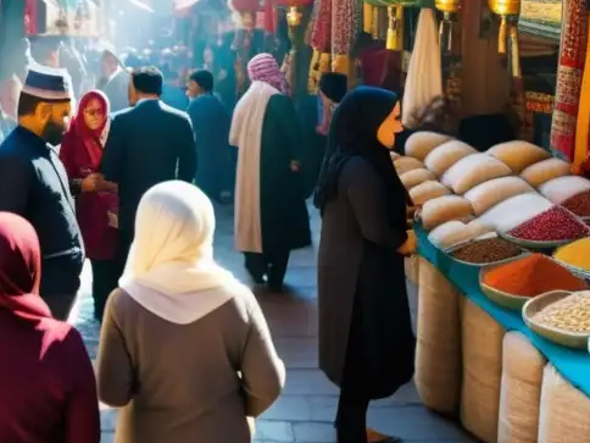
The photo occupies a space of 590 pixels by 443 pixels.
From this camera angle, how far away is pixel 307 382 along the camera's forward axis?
642 centimetres

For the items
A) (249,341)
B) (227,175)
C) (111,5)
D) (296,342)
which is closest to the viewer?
(249,341)

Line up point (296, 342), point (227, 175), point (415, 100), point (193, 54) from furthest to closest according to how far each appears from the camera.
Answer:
point (193, 54) → point (227, 175) → point (415, 100) → point (296, 342)

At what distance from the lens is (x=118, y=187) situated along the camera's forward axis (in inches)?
261

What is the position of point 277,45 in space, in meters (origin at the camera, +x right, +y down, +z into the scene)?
(-0.25, -2.50, 15.32)

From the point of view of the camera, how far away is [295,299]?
27.3 ft

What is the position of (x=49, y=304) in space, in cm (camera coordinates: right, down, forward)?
(-115, 39, 501)

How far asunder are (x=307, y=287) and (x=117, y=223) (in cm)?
247

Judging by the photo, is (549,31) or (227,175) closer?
(549,31)

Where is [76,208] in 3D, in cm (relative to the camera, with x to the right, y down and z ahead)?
(-139, -8, 679)

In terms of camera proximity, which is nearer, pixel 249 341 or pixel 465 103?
pixel 249 341

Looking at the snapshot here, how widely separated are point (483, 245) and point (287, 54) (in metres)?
8.10

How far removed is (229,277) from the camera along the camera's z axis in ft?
10.8

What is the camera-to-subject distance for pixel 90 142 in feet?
22.5

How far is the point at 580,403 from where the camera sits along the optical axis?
430 cm

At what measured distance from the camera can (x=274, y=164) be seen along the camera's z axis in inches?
327

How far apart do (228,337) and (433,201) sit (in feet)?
13.4

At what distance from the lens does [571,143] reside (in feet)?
21.5

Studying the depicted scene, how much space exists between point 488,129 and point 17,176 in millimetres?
5544

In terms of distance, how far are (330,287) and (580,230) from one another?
5.50ft

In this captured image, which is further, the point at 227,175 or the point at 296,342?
the point at 227,175

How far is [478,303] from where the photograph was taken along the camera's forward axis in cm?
544

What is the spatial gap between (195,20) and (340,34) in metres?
19.9
